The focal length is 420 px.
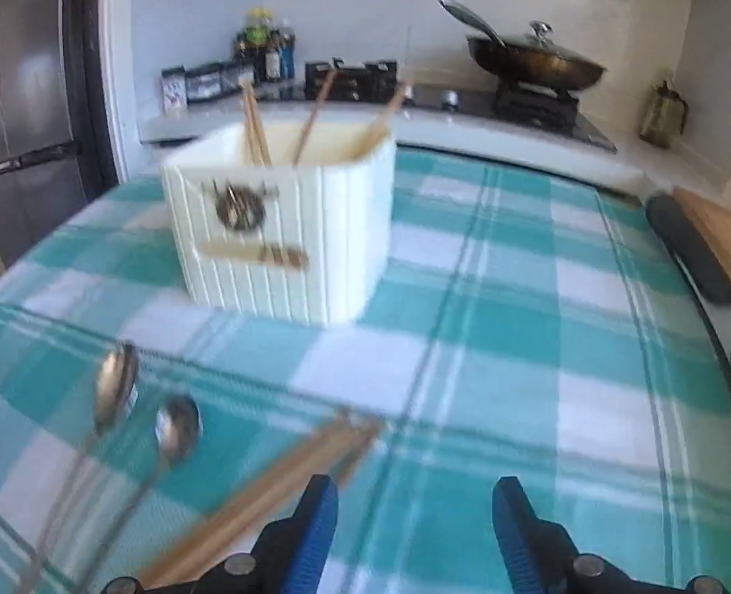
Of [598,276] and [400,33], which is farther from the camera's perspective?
[400,33]

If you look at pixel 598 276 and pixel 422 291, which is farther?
pixel 598 276

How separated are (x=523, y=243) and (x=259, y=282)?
28.8 cm

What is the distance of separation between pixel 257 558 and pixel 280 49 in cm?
132.5

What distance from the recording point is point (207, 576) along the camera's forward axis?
0.06 metres

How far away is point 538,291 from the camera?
0.36 m

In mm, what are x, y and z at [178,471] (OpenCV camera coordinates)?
(-114, 98, 214)

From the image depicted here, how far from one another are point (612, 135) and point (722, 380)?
767mm

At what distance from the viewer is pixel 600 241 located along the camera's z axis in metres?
0.46

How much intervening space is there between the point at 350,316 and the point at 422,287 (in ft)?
0.26

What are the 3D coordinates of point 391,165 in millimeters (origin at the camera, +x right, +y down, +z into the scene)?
(19, -107, 326)

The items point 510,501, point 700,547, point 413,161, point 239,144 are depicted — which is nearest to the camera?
point 510,501

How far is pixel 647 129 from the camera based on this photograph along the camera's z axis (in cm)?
88.9

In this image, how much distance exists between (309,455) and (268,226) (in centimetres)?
14.9

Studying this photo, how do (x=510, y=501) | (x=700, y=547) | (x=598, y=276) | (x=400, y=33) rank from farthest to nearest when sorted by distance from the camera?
(x=400, y=33)
(x=598, y=276)
(x=700, y=547)
(x=510, y=501)

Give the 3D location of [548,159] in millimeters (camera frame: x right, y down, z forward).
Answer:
(297, -243, 628)

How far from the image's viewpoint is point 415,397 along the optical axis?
262 millimetres

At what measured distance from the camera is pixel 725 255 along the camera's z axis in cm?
30.9

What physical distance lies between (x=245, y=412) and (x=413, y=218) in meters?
0.30

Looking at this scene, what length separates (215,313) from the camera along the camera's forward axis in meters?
0.33

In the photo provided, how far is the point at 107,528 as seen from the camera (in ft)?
0.59

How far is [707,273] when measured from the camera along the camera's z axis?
13.00 inches

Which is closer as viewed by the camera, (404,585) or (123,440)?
(404,585)
